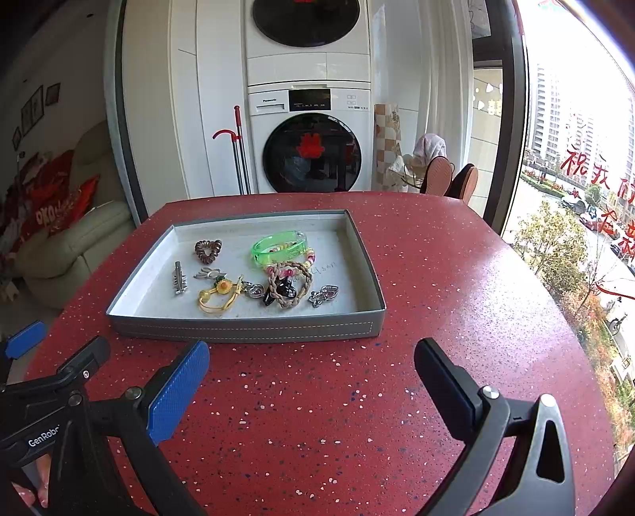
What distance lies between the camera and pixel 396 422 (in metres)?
0.151

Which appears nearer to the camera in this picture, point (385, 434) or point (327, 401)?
point (385, 434)

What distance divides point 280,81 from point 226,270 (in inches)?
41.92

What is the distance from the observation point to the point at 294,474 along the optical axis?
12.4 cm

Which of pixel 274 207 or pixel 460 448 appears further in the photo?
pixel 274 207

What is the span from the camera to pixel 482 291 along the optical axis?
0.257 meters

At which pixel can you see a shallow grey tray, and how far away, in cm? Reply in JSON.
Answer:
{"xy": [246, 328], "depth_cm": 20.2}

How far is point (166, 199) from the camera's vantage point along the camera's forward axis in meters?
0.957

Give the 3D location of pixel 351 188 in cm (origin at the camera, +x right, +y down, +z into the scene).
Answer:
(21.7, -43.9, 123.5)

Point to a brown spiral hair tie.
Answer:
(207, 251)

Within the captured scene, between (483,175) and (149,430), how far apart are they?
1643 mm

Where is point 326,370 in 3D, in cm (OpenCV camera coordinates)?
(1.3, 8.4, 19.4)

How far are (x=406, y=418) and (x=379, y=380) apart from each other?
0.136ft

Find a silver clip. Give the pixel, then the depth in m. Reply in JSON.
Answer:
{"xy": [178, 276], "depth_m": 0.284}

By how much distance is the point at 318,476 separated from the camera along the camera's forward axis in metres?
0.123

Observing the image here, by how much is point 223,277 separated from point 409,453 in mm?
258

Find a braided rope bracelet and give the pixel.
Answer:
[289,285]

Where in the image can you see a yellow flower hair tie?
(219, 297)

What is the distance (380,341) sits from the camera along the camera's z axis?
215 millimetres

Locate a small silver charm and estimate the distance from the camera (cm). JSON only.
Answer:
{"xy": [324, 295], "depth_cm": 25.3}

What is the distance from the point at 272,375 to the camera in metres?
0.192

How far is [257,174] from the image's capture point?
1192 mm
